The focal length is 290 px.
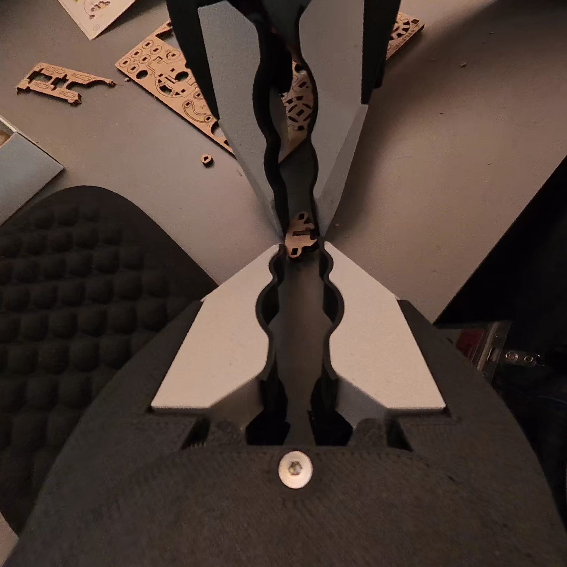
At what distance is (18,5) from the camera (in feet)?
0.98

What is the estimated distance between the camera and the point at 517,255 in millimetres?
268

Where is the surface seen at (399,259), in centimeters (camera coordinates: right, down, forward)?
(6.3, -1.3, 14.8)

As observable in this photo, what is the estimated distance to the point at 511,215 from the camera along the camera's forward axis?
0.467ft

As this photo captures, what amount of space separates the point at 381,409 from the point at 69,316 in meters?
0.16

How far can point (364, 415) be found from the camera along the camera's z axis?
6.8 cm

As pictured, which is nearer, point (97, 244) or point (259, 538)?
point (259, 538)

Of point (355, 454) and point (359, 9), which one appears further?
point (359, 9)

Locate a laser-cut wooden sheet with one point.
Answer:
[163,78]

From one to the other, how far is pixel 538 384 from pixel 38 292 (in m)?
0.35

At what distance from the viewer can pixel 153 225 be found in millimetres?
172

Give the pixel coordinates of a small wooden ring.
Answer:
(206, 160)

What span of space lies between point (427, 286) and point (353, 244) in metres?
0.04

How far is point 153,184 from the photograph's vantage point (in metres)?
0.20

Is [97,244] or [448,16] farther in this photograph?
[448,16]

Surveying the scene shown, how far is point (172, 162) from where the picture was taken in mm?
197

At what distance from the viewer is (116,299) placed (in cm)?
15.3

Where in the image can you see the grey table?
(442, 159)

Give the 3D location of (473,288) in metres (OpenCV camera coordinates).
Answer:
(0.195, 0.005, 0.277)

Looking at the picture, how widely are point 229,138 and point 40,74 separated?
24.5cm
